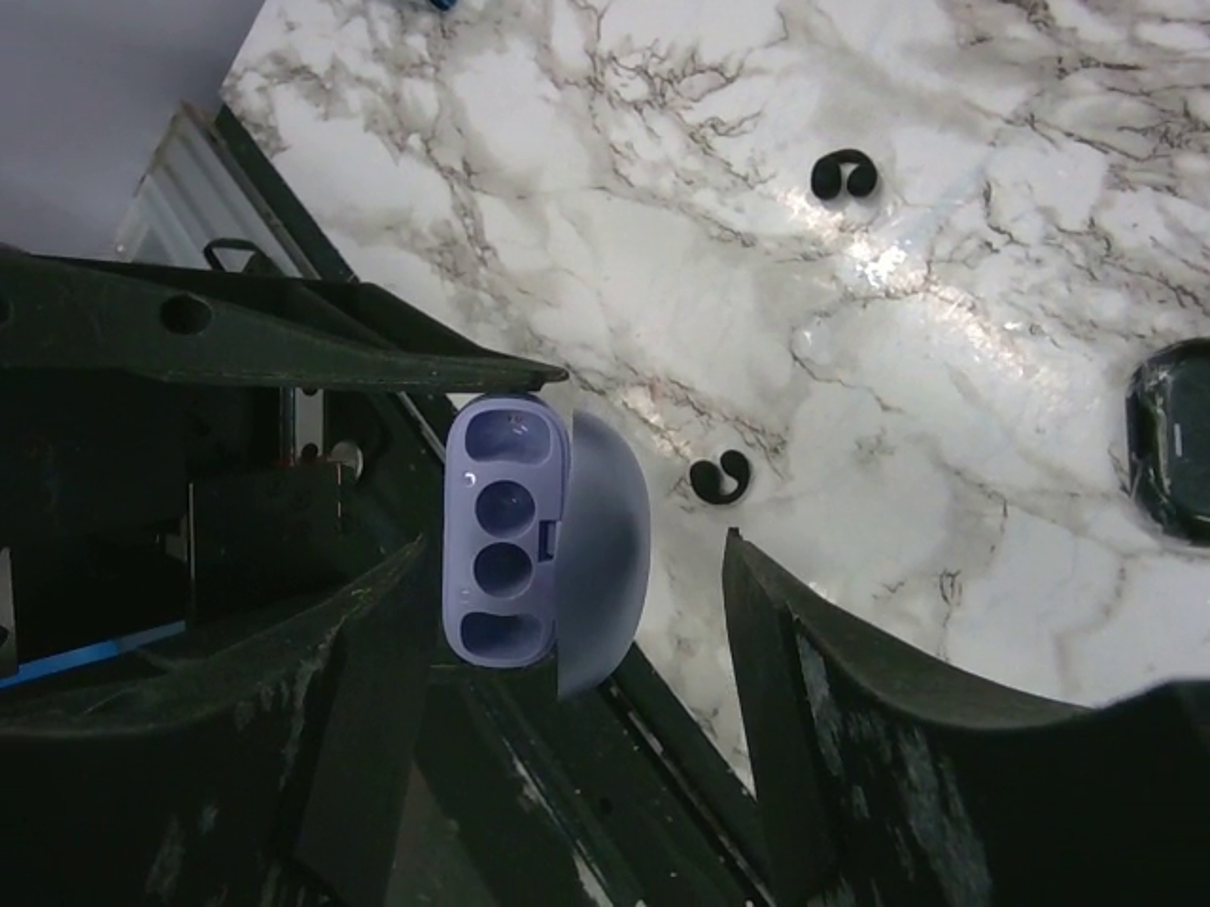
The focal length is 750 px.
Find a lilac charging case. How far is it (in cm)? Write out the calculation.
Position in the image: (549, 509)
Endpoints: (544, 656), (550, 408)
Size in pixels = √((550 - 544)² + (656 - 408)²) = 248 px
Real size ≈ 5.7 cm
Distance = focal length · real size / size in pixels = 750 · 5.7 / 248 = 17.2 cm
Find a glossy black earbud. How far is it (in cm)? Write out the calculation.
Position in the image: (825, 174)
Endpoints: (811, 176), (875, 172)
Size in pixels = √((875 - 811)² + (176 - 172)²) = 64 px
Real size ≈ 2.6 cm
Distance = focal length · real size / size in pixels = 750 · 2.6 / 64 = 30.5 cm
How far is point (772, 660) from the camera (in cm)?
10.1
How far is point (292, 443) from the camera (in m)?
0.213
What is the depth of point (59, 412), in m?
0.156
